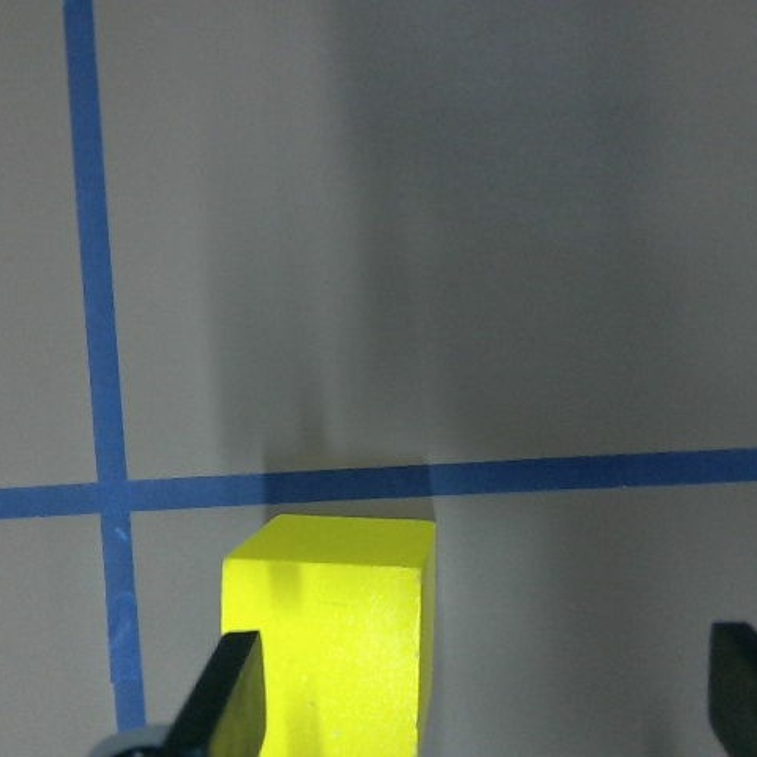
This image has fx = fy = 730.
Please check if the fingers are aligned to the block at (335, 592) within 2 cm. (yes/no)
No.

